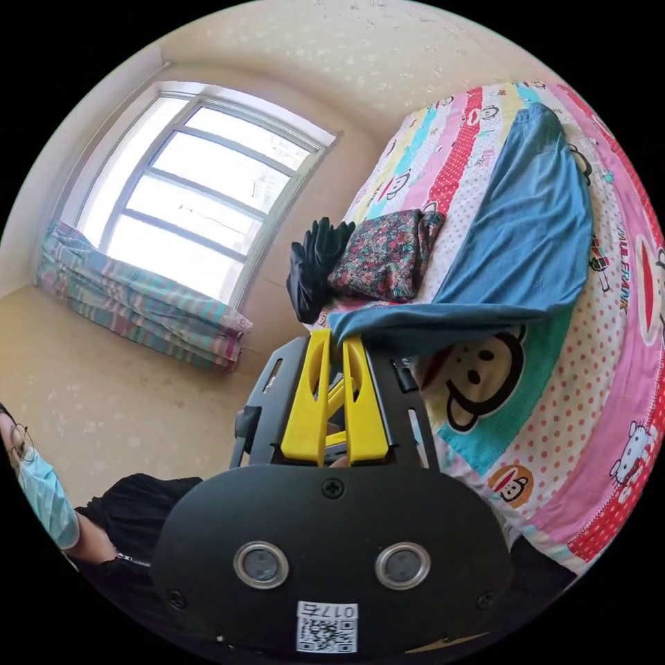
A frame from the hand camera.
Operator: I need the actual distance from the point at (479, 203) to the point at (358, 210), not the on-screen one.
[A] 1.32 m [B] 0.62 m
Robot: B
Operator: How much more depth does the point at (180, 296) have than the point at (194, 467)?
[A] 0.16 m [B] 0.09 m [C] 0.30 m
Robot: C
Operator: Checking: how far is the point at (479, 203) from my camera right now?
[A] 0.30 m [B] 0.17 m
Robot: A
Operator: Which one is more in the foreground, the point at (255, 422) or the point at (358, 210)?
[A] the point at (358, 210) [B] the point at (255, 422)
Robot: B
Operator: Looking at this photo, what's the depth of the point at (215, 257)?
[A] 3.50 m [B] 1.23 m [C] 2.07 m
Robot: B
Operator: From where this photo was taken, how far away is the point at (173, 264)?
[A] 1.60 m [B] 2.33 m [C] 1.09 m
Robot: C
Operator: How far is the point at (255, 422) located from the point at (194, 467)?
[A] 3.14 m [B] 5.94 m [C] 1.66 m [D] 0.88 m
Robot: D
Operator: If you measured straight from the point at (173, 264) to the point at (215, 257) with a ruler, what would you get?
[A] 0.33 m [B] 0.54 m
Robot: A
